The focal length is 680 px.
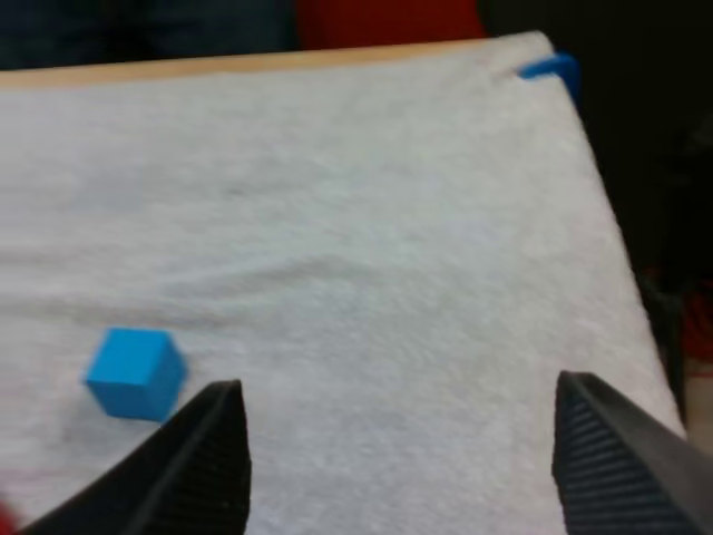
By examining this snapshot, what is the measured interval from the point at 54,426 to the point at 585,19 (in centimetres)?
85.6

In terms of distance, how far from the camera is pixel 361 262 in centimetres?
48.4

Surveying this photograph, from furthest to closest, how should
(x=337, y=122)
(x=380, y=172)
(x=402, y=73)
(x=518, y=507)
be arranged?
(x=402, y=73) → (x=337, y=122) → (x=380, y=172) → (x=518, y=507)

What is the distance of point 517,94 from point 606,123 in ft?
1.67

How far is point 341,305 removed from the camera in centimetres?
45.7

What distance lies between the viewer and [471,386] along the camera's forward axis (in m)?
0.41

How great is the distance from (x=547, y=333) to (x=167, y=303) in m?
0.26

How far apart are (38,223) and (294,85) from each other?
26.5 cm

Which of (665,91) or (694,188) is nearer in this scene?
(694,188)

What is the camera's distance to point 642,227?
3.911ft

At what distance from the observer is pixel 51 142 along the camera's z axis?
618 mm

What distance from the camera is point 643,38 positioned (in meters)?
0.96

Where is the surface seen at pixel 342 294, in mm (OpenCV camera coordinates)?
(-15, 12, 464)

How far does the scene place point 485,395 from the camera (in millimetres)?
400

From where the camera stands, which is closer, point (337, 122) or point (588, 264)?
point (588, 264)

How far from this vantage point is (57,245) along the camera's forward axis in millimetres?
521

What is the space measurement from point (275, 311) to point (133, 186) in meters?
0.20

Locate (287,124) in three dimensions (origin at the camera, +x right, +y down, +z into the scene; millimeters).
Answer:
(-69, -139, 612)

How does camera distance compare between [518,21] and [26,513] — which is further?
[518,21]

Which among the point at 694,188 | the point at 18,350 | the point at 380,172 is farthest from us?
the point at 694,188

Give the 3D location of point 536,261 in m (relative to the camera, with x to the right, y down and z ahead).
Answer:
(0.119, -0.011, 0.470)

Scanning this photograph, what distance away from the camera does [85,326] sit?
46.3 cm

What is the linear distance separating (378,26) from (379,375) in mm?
676
